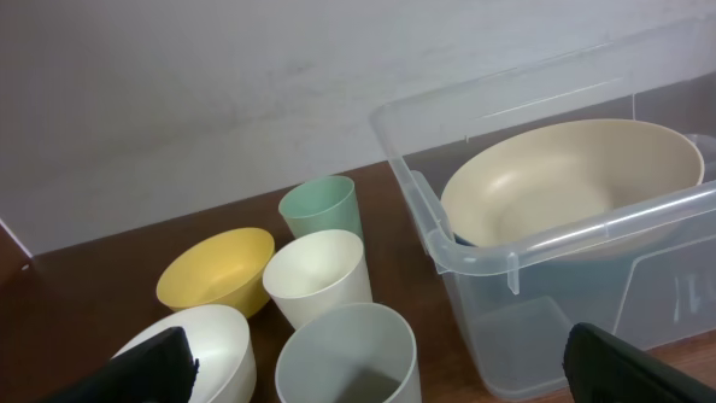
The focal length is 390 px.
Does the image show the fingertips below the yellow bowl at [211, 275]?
yes
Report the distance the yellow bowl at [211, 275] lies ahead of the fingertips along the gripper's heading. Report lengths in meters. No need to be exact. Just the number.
0.28
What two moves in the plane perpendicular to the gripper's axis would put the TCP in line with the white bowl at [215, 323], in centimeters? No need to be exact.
left: 14 and down: 16
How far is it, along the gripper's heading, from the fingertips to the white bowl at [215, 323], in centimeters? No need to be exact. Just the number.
18
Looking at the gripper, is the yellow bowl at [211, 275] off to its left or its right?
left
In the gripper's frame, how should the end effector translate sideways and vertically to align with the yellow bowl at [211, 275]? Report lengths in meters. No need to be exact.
left: 0.19 and down: 0.18
